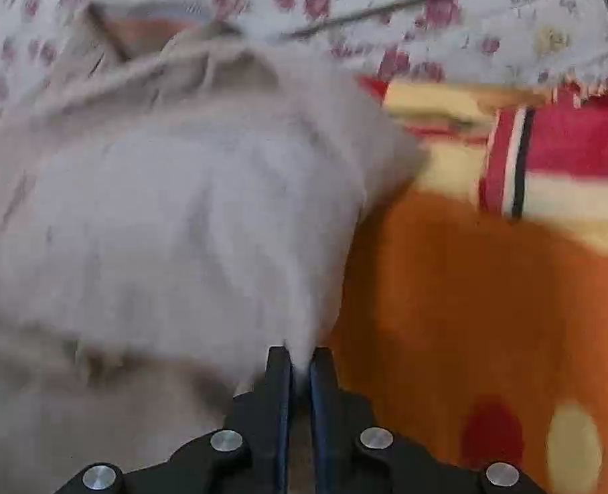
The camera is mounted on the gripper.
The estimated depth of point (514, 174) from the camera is 0.209m.
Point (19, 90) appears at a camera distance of 0.340m.
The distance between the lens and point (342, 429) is 0.083m.
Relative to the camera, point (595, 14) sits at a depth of 0.208m.
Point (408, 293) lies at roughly 0.182m from the camera.
